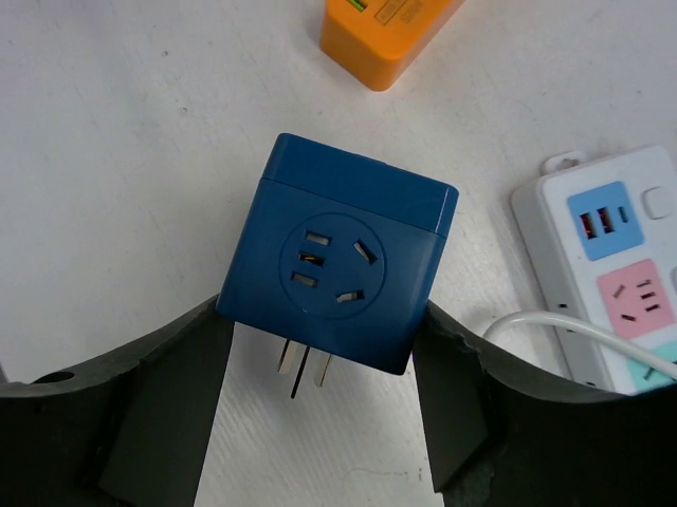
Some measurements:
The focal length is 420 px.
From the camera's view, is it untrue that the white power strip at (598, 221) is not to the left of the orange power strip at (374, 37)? no
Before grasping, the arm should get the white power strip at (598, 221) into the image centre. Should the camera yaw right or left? right
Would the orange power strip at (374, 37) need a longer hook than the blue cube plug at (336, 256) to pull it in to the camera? yes
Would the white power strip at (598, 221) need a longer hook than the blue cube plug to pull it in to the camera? yes
